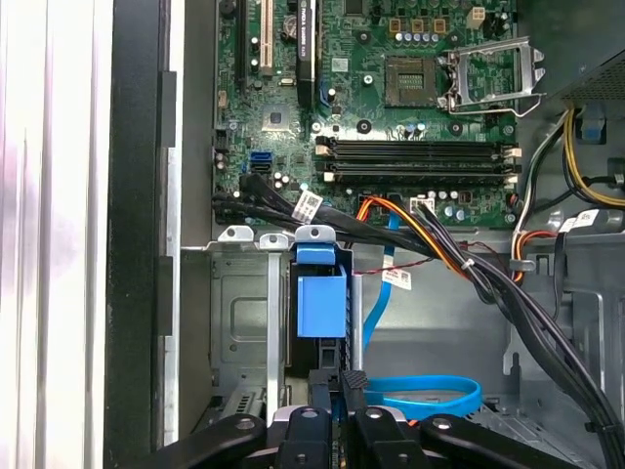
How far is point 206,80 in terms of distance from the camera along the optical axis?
288mm

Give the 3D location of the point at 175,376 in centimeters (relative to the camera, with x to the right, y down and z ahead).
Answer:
(-5.5, 5.6, 15.6)

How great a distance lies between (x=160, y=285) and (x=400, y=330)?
0.226 m

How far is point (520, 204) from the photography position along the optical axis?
0.310 metres

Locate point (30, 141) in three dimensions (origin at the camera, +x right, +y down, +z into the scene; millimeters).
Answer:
(-240, -84, 329)

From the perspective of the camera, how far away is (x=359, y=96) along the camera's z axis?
0.314 metres

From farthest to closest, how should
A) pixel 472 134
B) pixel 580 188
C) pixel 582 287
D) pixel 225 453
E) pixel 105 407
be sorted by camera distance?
pixel 472 134 → pixel 580 188 → pixel 582 287 → pixel 105 407 → pixel 225 453

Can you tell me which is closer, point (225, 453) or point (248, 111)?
point (225, 453)

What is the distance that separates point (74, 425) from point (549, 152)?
457 mm

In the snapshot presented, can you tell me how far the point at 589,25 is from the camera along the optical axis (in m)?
0.244

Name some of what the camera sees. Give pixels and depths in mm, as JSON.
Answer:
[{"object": "motherboard", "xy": [390, 97], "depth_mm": 313}, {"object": "disk", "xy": [320, 303], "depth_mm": 167}]

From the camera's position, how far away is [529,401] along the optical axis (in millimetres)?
299

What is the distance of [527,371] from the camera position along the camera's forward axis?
0.267 m

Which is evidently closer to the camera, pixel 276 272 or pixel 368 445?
pixel 368 445

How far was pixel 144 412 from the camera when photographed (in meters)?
0.148

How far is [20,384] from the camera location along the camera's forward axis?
1.050 ft

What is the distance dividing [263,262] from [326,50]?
0.182 metres

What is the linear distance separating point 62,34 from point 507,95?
375 millimetres
